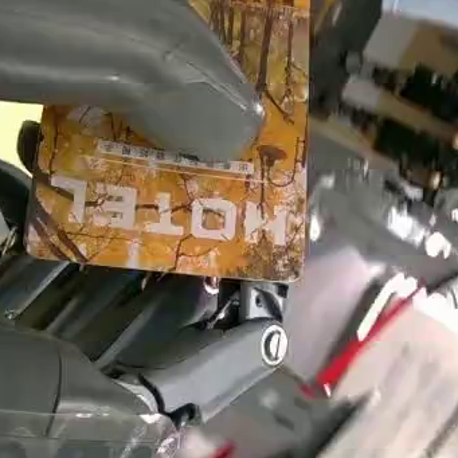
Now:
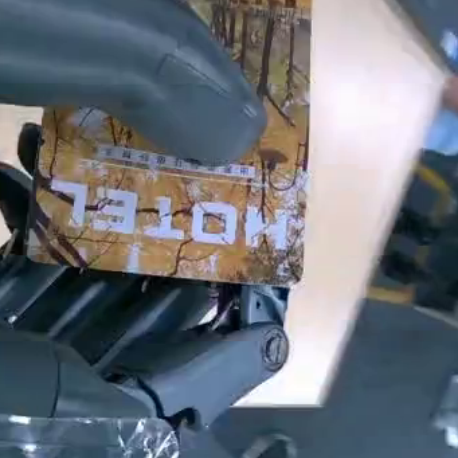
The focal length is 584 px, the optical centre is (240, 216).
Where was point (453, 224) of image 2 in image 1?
[332, 34]
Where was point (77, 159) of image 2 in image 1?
moved
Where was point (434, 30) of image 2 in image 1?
out of view
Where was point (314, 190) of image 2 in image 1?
hidden
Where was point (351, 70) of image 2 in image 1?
out of view
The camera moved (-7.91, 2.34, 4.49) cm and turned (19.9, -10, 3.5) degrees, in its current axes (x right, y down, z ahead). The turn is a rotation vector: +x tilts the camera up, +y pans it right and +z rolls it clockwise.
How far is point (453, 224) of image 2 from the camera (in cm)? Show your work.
Same point in image 1: (332, 34)
Lens distortion: small
Without the rotation = (332, 34) rotated by (-19.9, 10, -3.5) degrees = (429, 231)
Parallax in x = 429 − 453 = -24 px
Pixels from centre = 429 − 240 = 189 px
Depth = (focal length × move right − pixels from centre × move ahead) ÷ parallax = (584 × (-7.91) − 189 × 4.49) ÷ (-24) = (-4619.44 − 848.61) ÷ (-24) = -5468.05 ÷ (-24) = 227.8 cm
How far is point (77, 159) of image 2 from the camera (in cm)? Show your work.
Same point in image 1: it moved, so can't triangulate
Estimated depth ≈ 11.4 cm
